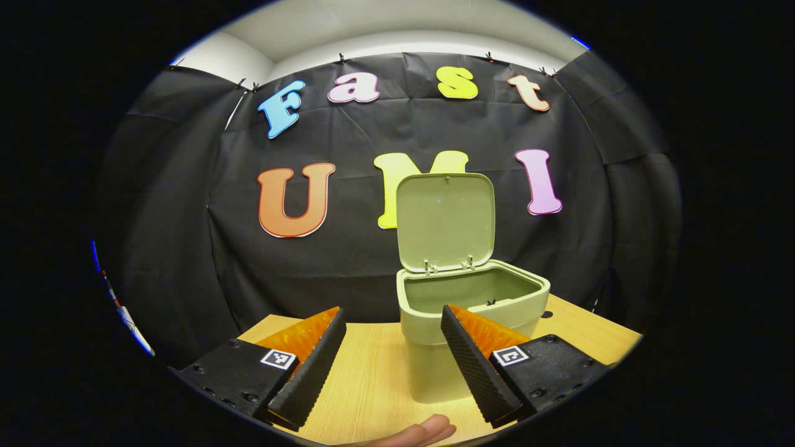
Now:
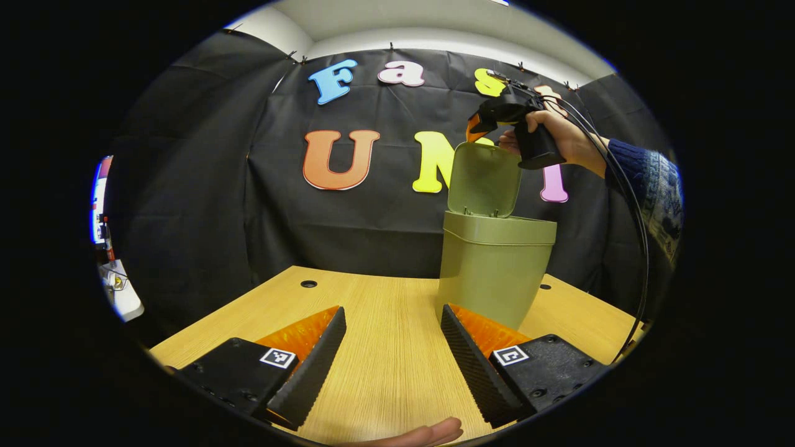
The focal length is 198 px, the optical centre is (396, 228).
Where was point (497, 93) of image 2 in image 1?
[464, 94]
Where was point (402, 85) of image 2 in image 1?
[355, 102]
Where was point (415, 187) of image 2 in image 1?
[380, 224]
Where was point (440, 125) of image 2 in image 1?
[401, 143]
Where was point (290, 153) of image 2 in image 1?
[246, 198]
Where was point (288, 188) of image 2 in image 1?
[249, 238]
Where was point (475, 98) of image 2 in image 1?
[439, 104]
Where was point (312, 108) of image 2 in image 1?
[264, 143]
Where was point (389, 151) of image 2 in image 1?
[347, 185]
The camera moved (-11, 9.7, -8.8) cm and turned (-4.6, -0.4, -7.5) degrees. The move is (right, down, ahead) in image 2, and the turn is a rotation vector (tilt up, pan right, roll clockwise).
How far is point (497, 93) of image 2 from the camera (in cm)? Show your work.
Match in image 1: (464, 94)
Lens distortion: too large to triangulate
Depth ≈ 69.1 cm
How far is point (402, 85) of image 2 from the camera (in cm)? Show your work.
Match in image 1: (355, 102)
Lens distortion: too large to triangulate
Depth ≈ 69.7 cm
